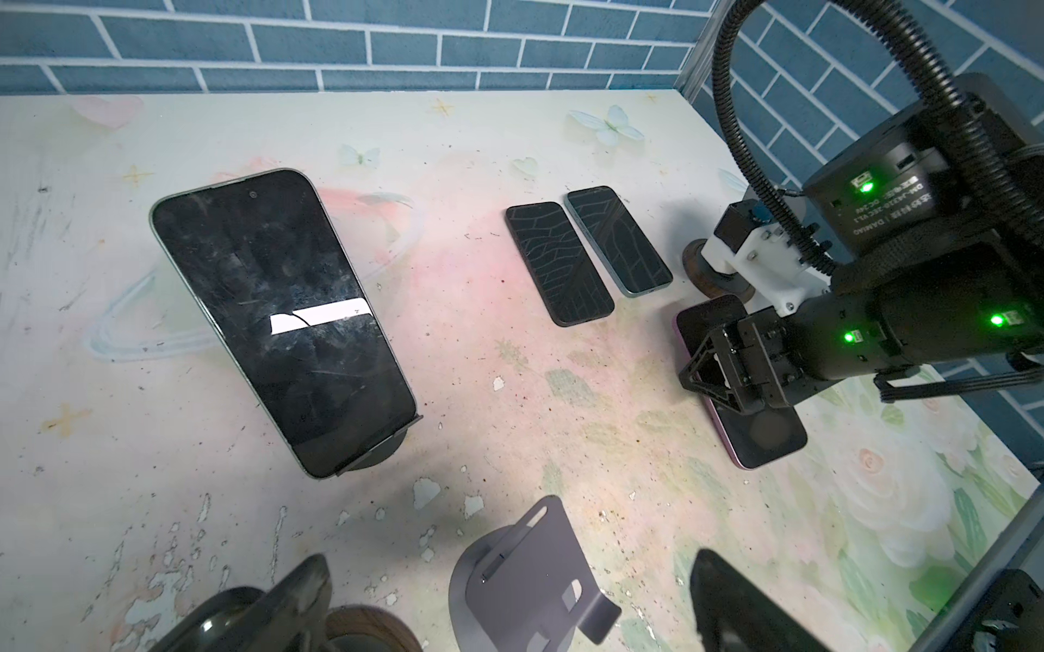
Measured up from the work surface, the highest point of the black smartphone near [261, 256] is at 139 millimetres.
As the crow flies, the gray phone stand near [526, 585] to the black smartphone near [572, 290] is 266 millimetres.
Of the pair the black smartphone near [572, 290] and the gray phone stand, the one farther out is the black smartphone.
